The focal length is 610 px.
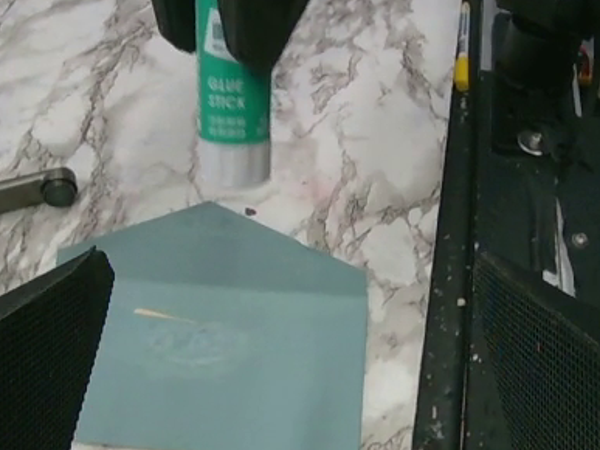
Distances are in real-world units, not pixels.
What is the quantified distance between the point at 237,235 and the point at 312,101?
15.9cm

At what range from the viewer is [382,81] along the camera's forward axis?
555 mm

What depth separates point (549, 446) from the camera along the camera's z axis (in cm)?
10.7

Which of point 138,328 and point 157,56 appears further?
point 157,56

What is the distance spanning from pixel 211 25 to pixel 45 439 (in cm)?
9.5

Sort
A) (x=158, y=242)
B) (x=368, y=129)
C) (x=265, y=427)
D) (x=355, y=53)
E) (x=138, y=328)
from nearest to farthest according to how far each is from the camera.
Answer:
(x=265, y=427) → (x=138, y=328) → (x=158, y=242) → (x=368, y=129) → (x=355, y=53)

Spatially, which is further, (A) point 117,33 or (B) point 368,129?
(A) point 117,33

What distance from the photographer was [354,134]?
0.513m

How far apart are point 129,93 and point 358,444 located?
369mm

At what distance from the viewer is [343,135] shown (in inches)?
20.16

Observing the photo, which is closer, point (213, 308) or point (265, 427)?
point (265, 427)

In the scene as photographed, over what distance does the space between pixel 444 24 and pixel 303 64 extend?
0.159 m

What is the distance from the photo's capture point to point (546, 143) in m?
0.490

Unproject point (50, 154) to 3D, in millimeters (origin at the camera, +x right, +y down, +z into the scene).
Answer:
(-208, -59, 510)

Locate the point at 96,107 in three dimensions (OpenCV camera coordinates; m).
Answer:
(-0.182, -0.105, 0.543)

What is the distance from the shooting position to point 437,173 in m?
0.482

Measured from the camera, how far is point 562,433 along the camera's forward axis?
4.00 inches

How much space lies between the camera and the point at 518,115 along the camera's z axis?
51.1 centimetres

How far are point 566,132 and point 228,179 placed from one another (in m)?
0.421

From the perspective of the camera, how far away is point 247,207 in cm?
46.8

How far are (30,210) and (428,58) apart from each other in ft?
1.240

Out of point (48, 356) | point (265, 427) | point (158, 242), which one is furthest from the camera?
point (158, 242)

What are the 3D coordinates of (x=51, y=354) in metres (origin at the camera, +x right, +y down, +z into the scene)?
(-0.048, 0.025, 0.120)
